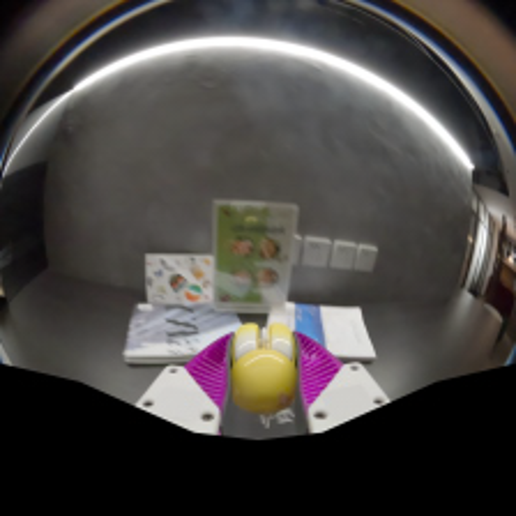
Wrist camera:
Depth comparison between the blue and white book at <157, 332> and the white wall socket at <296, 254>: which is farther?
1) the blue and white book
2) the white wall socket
2
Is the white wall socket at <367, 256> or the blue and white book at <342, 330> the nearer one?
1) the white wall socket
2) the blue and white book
2
